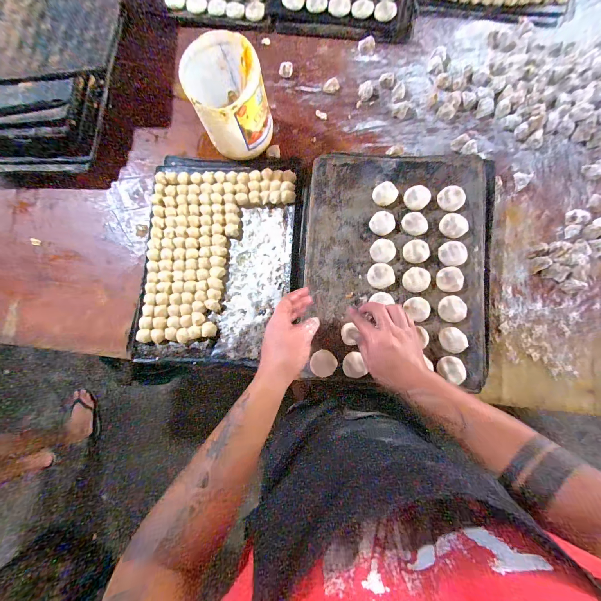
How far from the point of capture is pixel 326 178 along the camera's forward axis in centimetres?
55.9

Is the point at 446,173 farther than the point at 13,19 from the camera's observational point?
No

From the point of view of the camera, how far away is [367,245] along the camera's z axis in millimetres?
555

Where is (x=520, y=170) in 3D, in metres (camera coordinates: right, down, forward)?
(0.469, -0.279, 0.578)

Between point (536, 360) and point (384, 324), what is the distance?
1.128 ft

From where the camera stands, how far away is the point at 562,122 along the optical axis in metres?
0.564

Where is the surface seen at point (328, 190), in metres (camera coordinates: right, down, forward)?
(0.057, -0.227, 0.561)

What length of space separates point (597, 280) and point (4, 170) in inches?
50.96

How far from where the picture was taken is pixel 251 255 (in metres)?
0.600

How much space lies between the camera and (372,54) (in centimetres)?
62.9

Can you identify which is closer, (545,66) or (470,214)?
(470,214)

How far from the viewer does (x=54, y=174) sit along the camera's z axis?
0.628 metres

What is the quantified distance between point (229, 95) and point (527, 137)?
64.1cm

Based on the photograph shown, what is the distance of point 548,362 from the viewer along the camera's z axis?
52.6 centimetres

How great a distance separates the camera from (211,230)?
597 millimetres

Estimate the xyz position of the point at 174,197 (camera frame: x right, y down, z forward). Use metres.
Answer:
(-0.279, -0.229, 0.599)

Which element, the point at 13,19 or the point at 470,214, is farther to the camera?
the point at 13,19

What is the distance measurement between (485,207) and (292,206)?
389 mm

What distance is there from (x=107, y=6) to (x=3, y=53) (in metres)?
0.249

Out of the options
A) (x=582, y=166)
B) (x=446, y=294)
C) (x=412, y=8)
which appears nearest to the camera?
(x=446, y=294)

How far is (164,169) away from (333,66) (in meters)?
0.466

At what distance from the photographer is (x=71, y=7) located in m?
0.592

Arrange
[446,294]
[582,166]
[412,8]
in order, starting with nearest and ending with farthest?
[446,294] < [582,166] < [412,8]
